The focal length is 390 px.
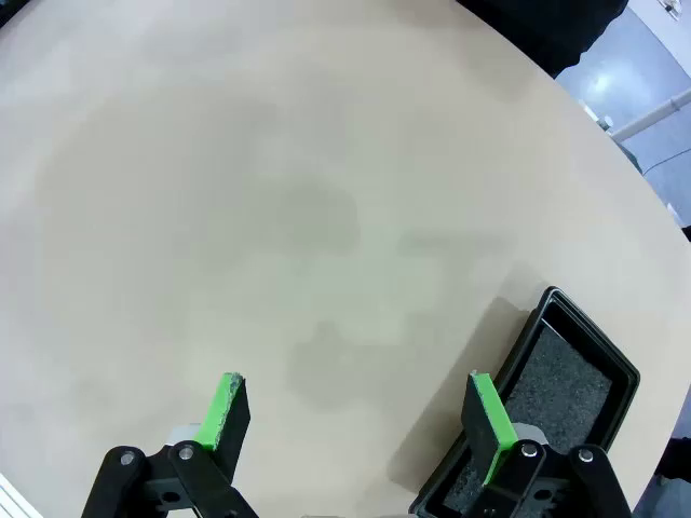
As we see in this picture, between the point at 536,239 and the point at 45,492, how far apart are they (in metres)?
0.44

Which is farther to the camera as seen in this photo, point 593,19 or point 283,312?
point 593,19

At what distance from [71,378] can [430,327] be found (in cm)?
25.5

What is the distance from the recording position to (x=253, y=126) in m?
0.26

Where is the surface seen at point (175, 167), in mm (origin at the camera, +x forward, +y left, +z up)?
(248, 120, 69)

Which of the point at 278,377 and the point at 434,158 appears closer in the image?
the point at 278,377

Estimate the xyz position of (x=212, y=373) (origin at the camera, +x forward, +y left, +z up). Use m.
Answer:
(0.233, 0.086, -0.069)

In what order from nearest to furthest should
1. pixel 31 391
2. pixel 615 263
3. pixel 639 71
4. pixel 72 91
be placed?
pixel 31 391 → pixel 72 91 → pixel 615 263 → pixel 639 71

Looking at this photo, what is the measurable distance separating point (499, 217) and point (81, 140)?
0.33 m

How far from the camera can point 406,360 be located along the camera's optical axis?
0.834 feet

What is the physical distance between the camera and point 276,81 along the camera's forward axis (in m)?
0.27

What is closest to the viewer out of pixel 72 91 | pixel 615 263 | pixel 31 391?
pixel 31 391

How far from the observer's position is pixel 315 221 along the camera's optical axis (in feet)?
0.85

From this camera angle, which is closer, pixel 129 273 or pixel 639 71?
pixel 129 273

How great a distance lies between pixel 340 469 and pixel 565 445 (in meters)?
0.18

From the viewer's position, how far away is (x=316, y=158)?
0.868ft

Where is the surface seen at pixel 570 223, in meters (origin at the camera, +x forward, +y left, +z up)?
(0.292, -0.191, 0.037)

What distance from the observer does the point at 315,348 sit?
246 millimetres

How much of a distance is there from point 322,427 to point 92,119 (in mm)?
286

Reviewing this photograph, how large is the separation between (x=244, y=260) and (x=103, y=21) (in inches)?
10.68

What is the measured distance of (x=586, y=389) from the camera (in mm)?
264

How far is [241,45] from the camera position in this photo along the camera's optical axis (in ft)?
0.88

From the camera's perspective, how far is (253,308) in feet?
0.80
